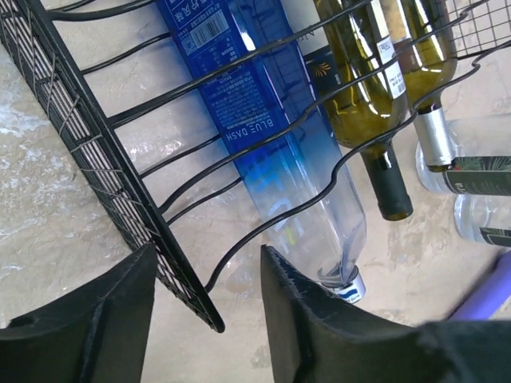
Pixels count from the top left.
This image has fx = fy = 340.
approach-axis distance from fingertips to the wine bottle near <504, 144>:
19cm.
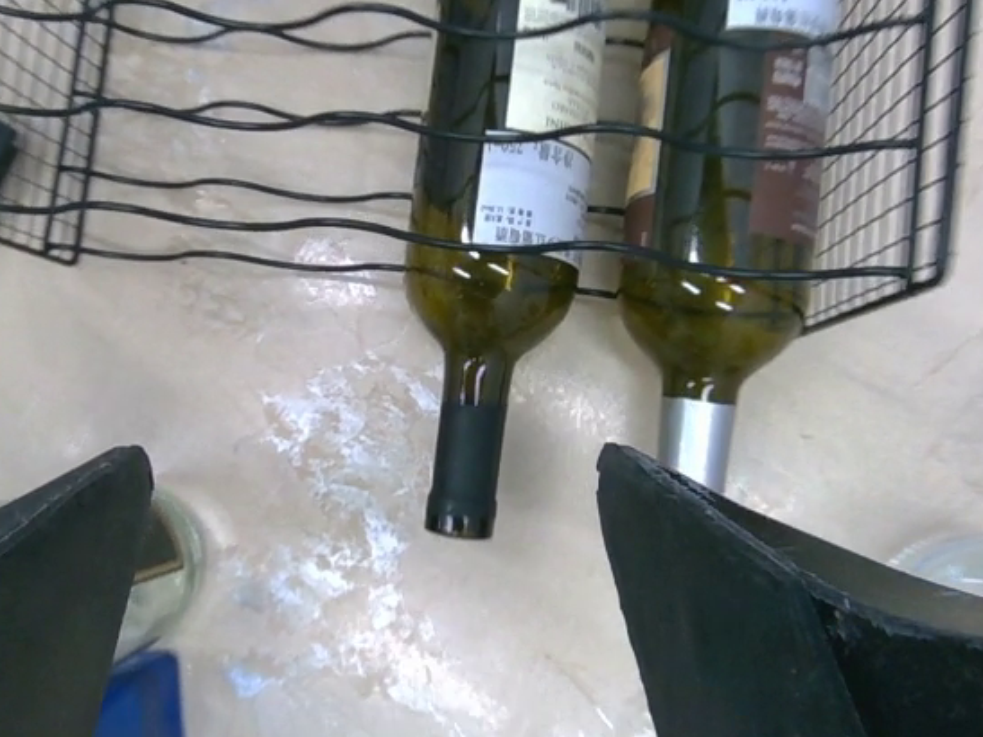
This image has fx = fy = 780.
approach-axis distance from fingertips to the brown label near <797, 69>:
20cm.
